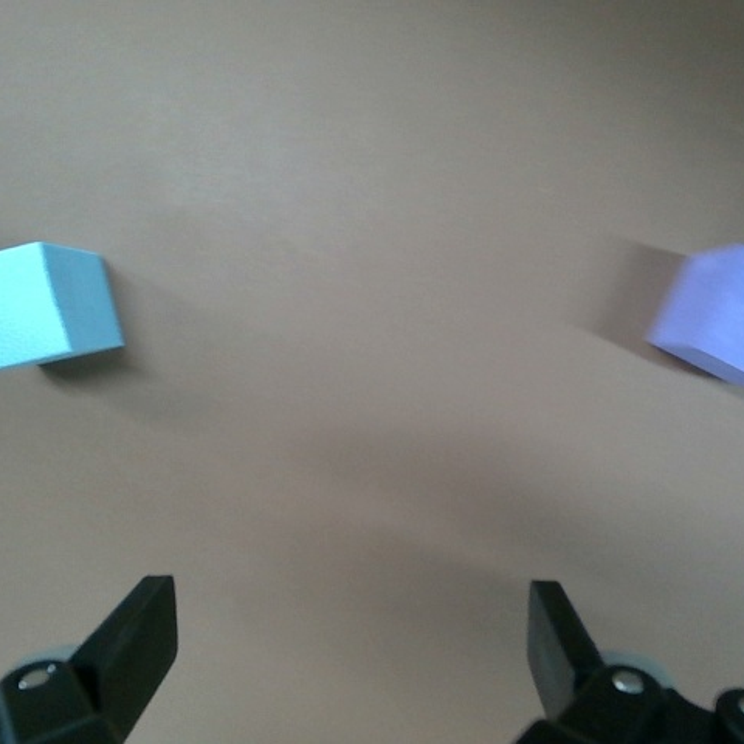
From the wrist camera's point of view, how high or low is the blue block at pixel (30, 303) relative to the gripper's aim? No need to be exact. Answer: 3 inches up
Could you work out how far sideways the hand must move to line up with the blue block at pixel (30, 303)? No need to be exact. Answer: 7 inches to the left
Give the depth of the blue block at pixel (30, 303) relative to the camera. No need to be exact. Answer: approximately 12 inches
